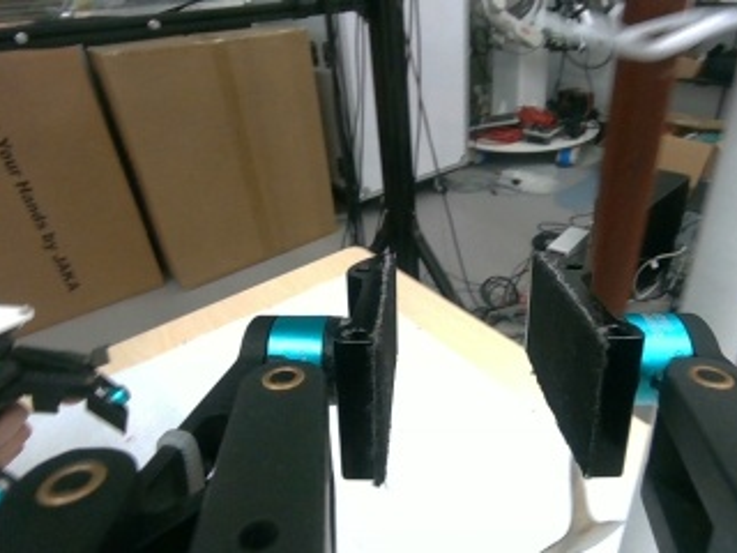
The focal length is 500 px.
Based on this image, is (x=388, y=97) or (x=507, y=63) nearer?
(x=388, y=97)

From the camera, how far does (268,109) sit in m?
2.01

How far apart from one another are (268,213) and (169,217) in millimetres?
398

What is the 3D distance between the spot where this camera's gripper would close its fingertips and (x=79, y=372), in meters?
0.39

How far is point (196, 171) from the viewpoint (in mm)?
1943

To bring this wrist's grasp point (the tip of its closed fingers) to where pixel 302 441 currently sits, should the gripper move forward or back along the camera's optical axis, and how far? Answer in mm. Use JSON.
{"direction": "back", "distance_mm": 52}

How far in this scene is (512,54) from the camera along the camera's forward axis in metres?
2.91

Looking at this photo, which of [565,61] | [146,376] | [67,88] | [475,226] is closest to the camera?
[146,376]

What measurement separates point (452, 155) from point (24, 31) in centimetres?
199.8

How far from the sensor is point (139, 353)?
73.2cm

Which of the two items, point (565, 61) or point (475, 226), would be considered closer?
point (475, 226)

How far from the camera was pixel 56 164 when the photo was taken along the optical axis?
1779mm

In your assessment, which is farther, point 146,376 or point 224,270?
point 224,270

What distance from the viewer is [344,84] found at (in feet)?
5.30

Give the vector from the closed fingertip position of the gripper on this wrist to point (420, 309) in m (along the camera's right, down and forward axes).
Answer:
(0.060, 0.044, 0.636)

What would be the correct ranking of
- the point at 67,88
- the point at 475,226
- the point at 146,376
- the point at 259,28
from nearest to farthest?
the point at 146,376 → the point at 67,88 → the point at 259,28 → the point at 475,226

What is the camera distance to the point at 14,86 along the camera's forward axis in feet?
5.39

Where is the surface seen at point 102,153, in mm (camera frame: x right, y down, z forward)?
(-931, -435, 1845)

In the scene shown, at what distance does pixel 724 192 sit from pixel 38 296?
218.2cm

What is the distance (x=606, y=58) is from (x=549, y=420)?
319.3cm

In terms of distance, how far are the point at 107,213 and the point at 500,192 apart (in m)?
1.84

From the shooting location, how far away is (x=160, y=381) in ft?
2.16

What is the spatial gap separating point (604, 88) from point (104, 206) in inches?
114.64

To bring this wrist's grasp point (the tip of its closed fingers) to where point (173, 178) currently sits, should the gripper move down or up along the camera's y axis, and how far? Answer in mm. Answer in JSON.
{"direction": "up", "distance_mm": 367}

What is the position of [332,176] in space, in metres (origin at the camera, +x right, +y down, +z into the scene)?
(-0.166, -0.485, 2.450)

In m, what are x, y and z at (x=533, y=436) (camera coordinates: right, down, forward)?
(0.172, 0.167, 0.508)

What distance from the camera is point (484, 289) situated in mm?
1913
